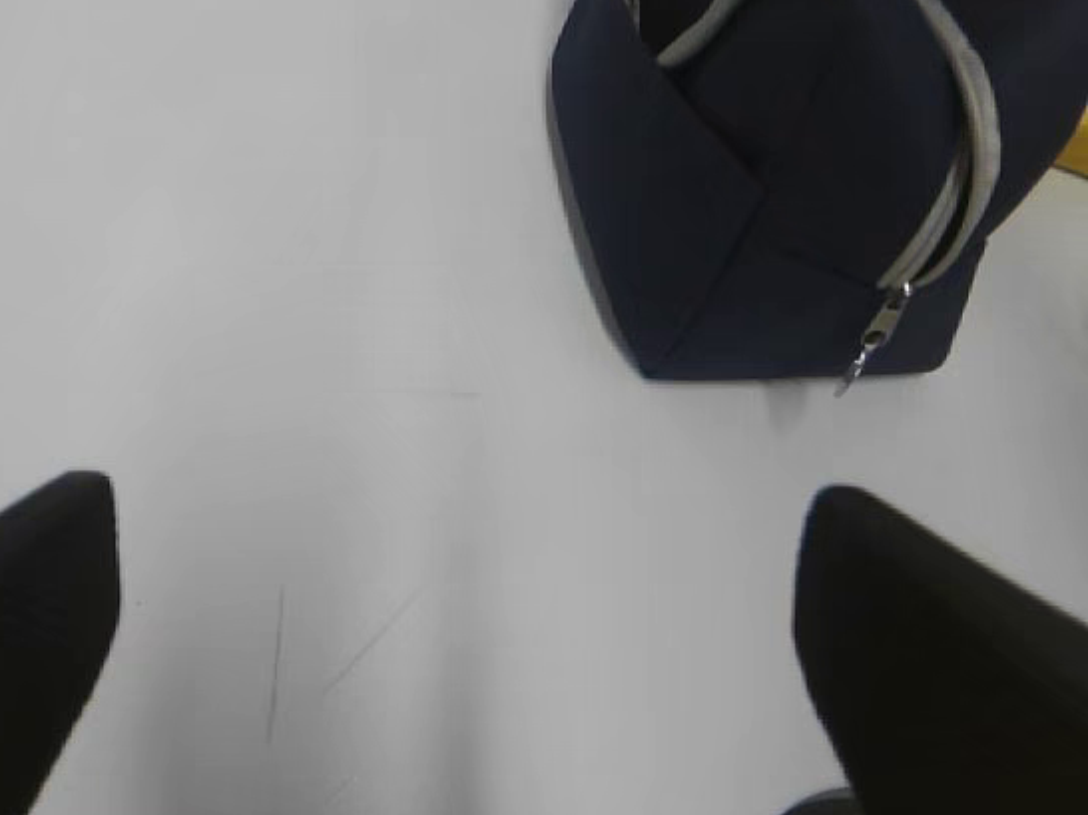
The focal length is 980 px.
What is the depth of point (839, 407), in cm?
35.1
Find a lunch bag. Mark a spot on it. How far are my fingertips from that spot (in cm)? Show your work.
Where the fingertips would meet: pixel (468, 585), depth ≈ 12.0 cm
Lunch bag: pixel (770, 142), depth ≈ 29.3 cm
Ahead = object depth - fingertip depth = 29.3 - 12.0 = 17.3 cm
Right of the fingertips ≈ 9.3 cm
Down from the fingertips ≈ -8.7 cm
Straight-line distance = √(ahead² + right² + down²) = √(17.3² + 9.3² + (-8.7)²) = 21.5 cm
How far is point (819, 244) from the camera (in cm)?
30.2
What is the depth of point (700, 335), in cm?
33.5
